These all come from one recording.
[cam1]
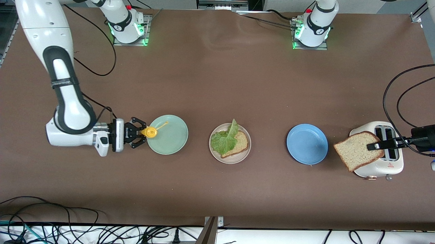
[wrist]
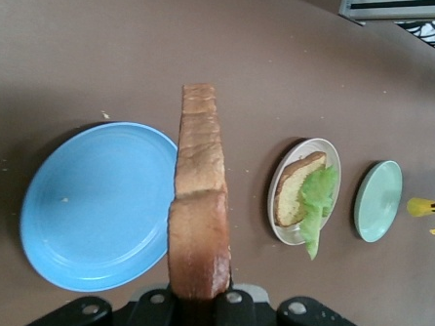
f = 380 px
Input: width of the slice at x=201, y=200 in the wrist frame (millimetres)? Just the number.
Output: 19
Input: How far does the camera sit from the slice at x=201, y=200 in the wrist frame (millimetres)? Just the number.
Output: 127
